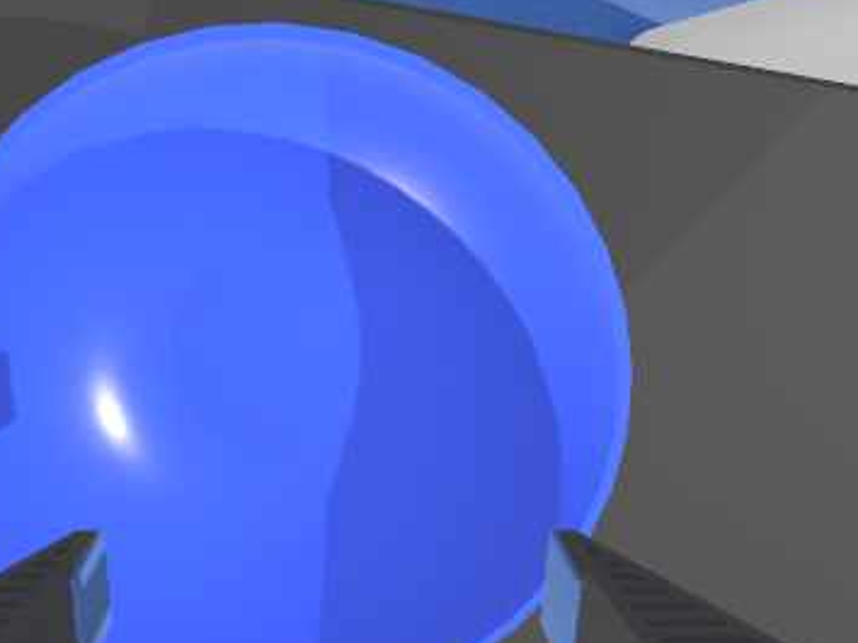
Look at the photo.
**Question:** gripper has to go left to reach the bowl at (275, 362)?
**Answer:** yep

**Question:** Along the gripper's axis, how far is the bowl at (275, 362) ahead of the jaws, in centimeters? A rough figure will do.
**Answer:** 13 centimeters from the fingertips.

